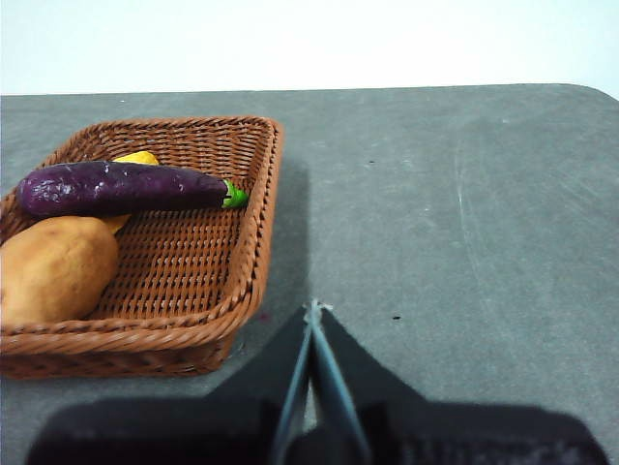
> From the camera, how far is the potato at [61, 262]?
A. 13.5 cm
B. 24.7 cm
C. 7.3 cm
B
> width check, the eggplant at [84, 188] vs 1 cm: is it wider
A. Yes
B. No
A
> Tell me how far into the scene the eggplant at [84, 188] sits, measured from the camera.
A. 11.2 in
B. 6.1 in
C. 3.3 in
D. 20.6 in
A
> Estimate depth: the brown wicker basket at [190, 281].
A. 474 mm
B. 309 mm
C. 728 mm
B
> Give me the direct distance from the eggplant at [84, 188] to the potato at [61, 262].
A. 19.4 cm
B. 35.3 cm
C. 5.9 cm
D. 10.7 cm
C
